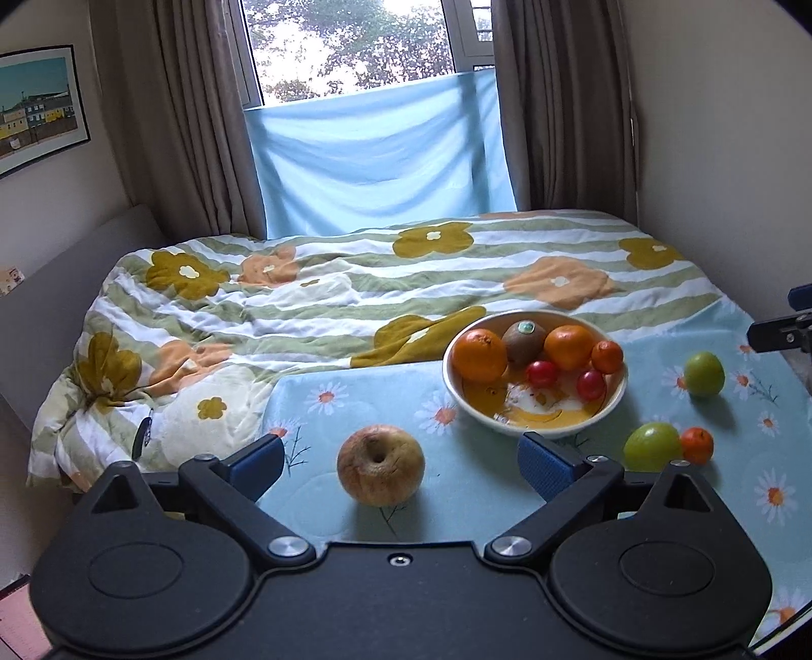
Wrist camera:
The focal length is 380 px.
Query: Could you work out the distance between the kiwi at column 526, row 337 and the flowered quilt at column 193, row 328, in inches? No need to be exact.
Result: 38 inches.
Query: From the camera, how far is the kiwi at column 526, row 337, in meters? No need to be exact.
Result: 0.41 meters.
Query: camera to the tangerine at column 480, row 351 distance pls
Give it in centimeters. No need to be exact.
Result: 38 centimeters.
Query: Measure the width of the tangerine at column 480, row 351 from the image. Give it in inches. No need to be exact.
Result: 2 inches.
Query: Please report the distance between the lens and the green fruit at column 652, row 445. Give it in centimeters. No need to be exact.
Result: 26 centimeters.
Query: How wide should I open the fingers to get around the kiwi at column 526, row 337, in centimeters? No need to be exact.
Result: 4 centimeters.
